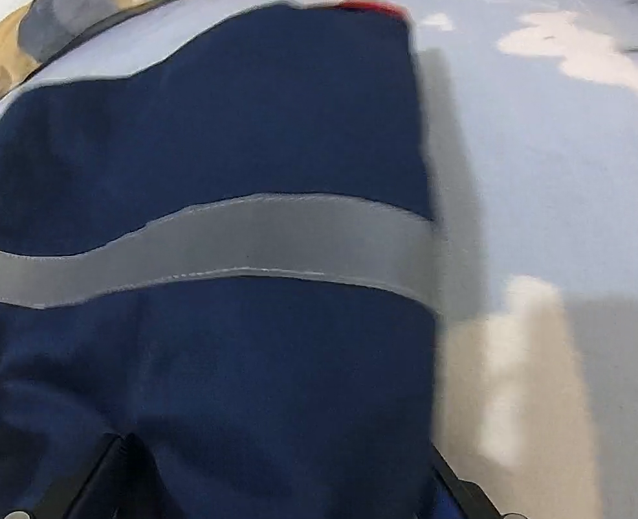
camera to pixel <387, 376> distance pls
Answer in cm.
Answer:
Around 9.2 centimeters.
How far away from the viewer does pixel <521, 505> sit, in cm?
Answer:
Around 9.7 centimeters.
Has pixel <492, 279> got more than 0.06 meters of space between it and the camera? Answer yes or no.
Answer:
Yes.
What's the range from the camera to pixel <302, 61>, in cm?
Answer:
Around 15.2 centimeters.
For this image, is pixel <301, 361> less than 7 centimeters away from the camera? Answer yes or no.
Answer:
No.
